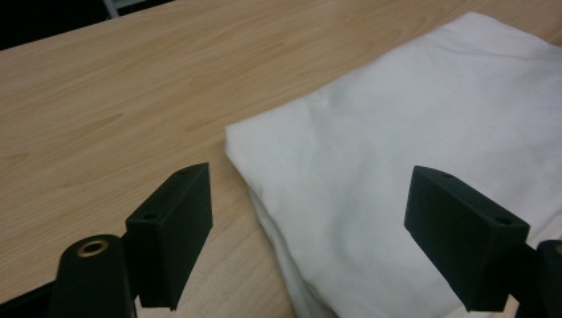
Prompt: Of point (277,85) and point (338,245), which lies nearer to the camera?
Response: Point (338,245)

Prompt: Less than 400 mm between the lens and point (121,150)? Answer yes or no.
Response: Yes

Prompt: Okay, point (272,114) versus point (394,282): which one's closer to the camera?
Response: Point (394,282)

